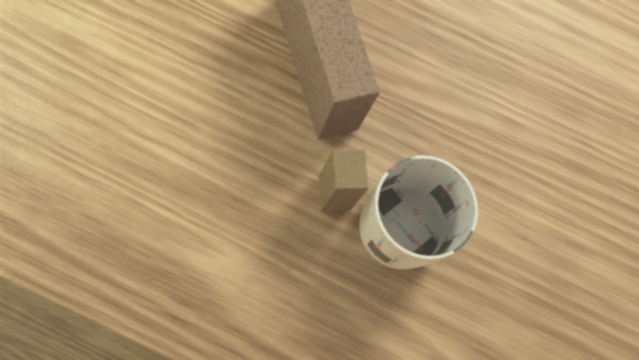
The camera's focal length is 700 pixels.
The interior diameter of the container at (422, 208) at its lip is 3 inches.
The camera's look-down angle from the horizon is 72°.
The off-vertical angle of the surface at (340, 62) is 90°.
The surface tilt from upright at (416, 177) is 3°.
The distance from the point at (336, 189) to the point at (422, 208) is 5 inches.
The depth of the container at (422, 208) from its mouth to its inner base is 3 inches.
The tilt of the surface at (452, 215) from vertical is 3°.
